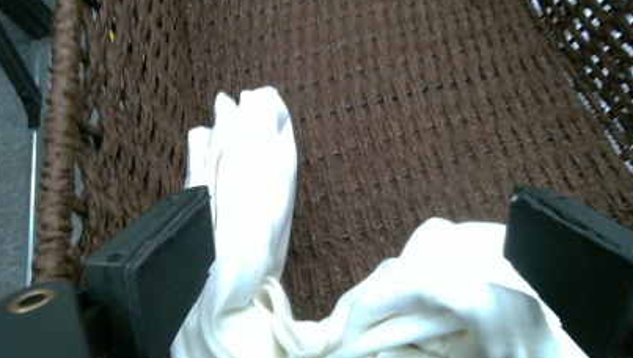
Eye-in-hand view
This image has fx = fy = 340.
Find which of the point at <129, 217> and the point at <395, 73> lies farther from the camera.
It would be the point at <395, 73>.
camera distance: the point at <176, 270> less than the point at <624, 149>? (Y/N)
Y
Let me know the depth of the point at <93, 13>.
0.122m.
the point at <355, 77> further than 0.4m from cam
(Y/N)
N
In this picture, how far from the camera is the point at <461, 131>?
0.217m, roughly.
